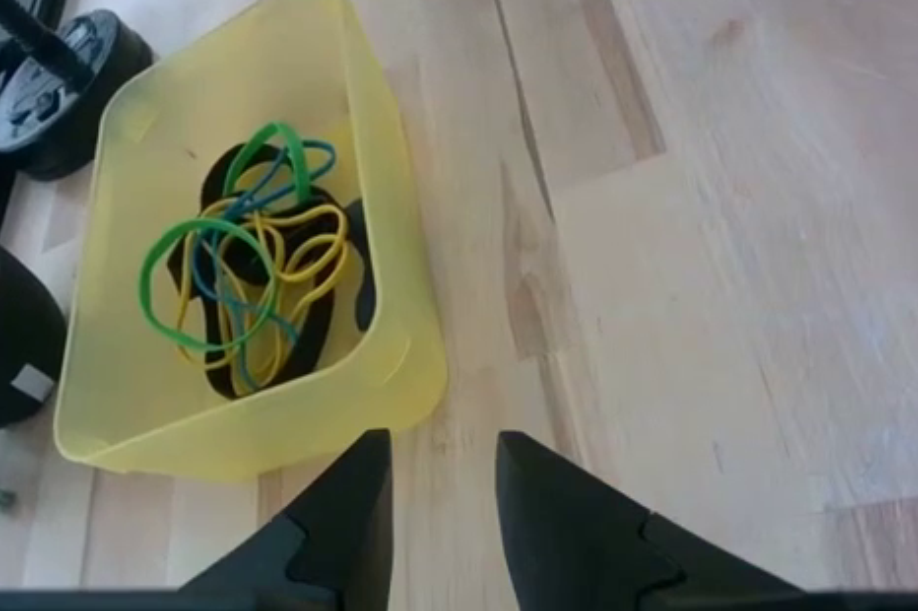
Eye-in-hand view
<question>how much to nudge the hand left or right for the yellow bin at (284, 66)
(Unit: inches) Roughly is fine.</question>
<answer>left by 2 inches</answer>
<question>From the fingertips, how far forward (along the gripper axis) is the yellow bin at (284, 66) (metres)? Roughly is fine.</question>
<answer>0.22 metres</answer>
